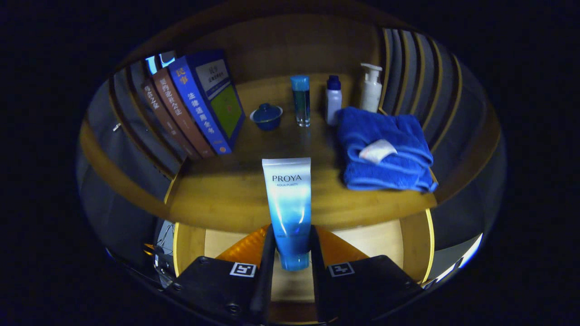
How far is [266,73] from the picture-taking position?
0.284 m

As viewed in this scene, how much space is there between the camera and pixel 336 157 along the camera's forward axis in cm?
26.2

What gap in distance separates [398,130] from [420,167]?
0.078 meters

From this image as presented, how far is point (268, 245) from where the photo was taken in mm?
97

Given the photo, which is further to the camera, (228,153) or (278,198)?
(228,153)

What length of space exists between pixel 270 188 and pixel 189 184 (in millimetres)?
253

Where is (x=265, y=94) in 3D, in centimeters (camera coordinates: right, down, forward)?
(-7.3, -22.3, 34.1)

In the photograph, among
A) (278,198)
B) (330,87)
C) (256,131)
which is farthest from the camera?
(256,131)

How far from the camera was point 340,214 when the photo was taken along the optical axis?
0.192 m

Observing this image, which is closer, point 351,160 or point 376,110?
point 351,160

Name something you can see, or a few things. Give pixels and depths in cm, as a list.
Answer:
- lidded cup (267, 116): 29.4 cm
- tabletop (226, 189): 24.2 cm
- slim bottle (300, 100): 26.4 cm
- tube (288, 204): 11.0 cm
- small bottle (333, 99): 25.6 cm
- pump bottle (371, 88): 22.9 cm

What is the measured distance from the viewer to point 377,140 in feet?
0.599

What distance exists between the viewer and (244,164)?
0.908 ft

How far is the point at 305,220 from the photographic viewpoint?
0.371ft

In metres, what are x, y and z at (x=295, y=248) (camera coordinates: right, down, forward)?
(0.001, 0.080, 0.113)

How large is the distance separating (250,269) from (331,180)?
0.195 metres

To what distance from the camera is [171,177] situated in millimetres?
240

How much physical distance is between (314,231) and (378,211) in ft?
0.406
